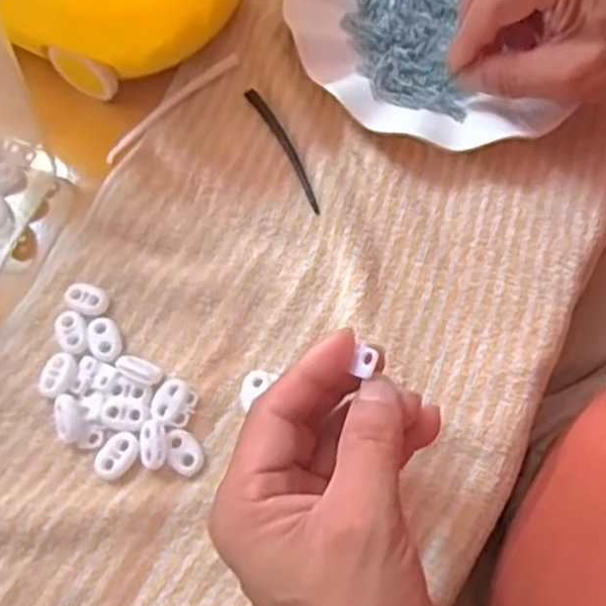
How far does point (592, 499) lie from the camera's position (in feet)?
0.936

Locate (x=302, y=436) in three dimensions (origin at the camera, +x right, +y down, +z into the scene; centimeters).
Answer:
(0.1, 5.4, 30.0)

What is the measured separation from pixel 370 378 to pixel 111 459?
137 mm

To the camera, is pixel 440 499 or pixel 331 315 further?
pixel 331 315

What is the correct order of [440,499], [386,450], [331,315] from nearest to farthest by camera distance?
[386,450]
[440,499]
[331,315]

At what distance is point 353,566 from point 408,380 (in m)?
0.127

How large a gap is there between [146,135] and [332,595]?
0.273 metres

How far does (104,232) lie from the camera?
1.281ft

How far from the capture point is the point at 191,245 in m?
0.386

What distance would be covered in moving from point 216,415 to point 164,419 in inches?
0.93

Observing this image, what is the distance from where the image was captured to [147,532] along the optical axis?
0.339m

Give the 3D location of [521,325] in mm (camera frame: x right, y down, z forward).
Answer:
(111, 11, 359)

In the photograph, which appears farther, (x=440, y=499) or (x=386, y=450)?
(x=440, y=499)

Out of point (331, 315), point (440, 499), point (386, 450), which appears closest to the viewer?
point (386, 450)

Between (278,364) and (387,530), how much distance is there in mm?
133

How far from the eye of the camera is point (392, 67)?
0.401m

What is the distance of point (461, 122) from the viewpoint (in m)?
0.389

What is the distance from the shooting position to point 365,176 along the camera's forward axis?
0.391 metres

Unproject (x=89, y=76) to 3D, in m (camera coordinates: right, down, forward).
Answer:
(-0.117, -0.126, 0.406)

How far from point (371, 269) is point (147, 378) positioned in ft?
0.400

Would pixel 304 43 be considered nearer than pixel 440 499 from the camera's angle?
No

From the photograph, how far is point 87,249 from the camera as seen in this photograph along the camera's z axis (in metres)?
0.389

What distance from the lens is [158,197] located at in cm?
39.0
